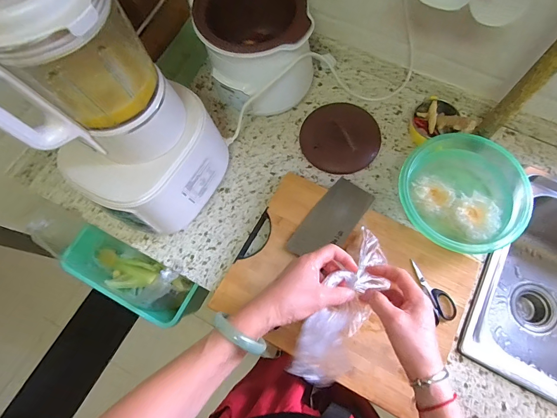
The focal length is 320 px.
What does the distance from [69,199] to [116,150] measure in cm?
27.2

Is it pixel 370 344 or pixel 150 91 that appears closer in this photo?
pixel 150 91

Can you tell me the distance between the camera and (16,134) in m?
0.387

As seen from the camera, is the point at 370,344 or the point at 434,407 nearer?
the point at 434,407

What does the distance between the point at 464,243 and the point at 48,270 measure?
2089 mm

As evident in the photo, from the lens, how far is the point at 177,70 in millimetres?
762

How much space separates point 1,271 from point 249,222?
6.004 feet

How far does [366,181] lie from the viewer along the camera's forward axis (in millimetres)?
642

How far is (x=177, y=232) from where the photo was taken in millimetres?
649

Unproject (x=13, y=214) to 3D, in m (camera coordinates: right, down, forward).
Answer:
(-0.539, 0.011, 0.731)

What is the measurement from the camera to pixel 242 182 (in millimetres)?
678

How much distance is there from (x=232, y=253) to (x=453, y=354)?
43.2cm

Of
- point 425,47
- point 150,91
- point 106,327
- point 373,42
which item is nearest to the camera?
point 150,91

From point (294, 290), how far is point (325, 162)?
1.202ft

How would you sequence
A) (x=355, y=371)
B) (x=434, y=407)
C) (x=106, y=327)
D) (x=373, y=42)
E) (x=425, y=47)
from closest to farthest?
(x=434, y=407)
(x=355, y=371)
(x=425, y=47)
(x=373, y=42)
(x=106, y=327)

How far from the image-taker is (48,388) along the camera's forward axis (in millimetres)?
1347

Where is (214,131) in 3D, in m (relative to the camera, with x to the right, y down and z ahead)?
(-0.111, -0.137, 0.589)

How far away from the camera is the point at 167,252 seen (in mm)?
646

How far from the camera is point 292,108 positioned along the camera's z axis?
2.362 ft

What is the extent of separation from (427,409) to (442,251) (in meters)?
0.314

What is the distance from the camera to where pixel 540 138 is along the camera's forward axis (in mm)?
622

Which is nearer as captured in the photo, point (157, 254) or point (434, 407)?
point (434, 407)

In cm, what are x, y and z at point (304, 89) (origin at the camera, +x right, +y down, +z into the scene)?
(5.6, -25.1, 67.6)
